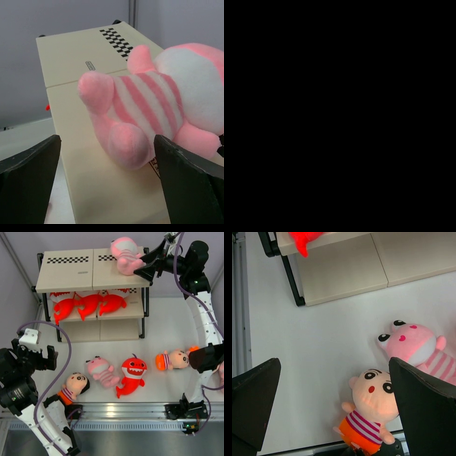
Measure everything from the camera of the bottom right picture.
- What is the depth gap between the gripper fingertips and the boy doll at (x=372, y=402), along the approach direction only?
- 2.5 inches
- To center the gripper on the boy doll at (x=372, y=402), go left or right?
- right
